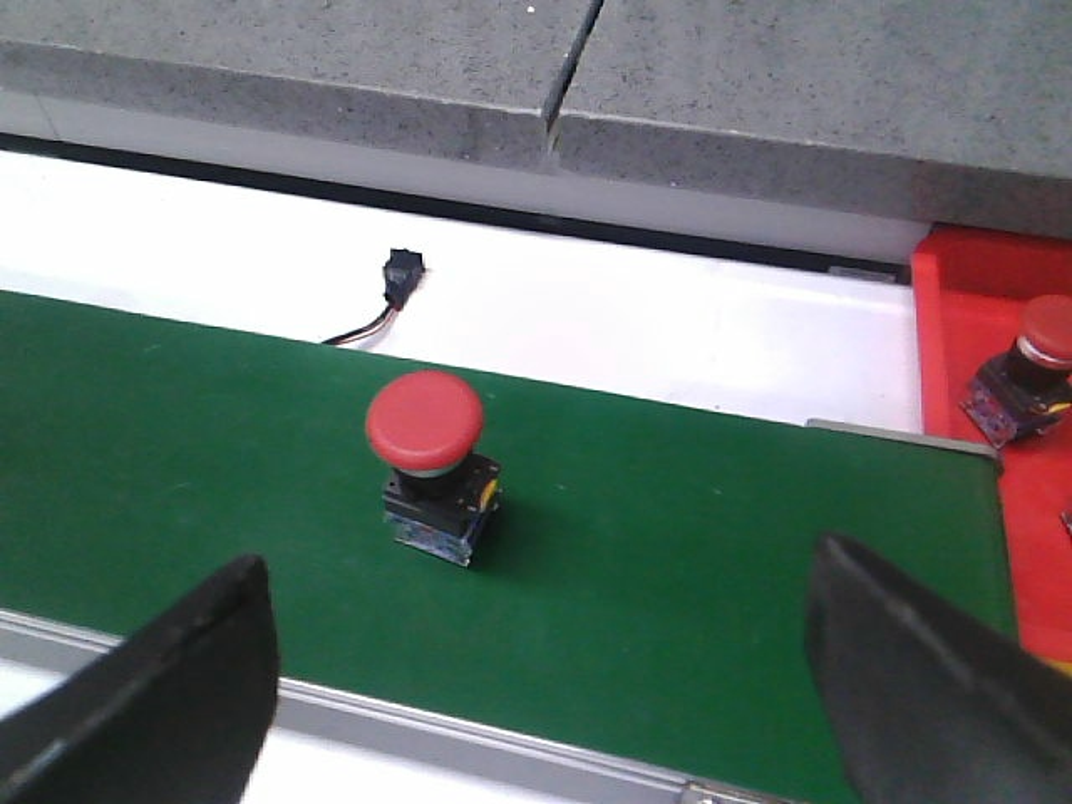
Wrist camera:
How wide do my fingers need to spread to hold the red button at (426,419)?
Answer:
Approx. 35 millimetres
What's the depth to the red button at (426,419)?
Answer:
Approx. 253 millimetres
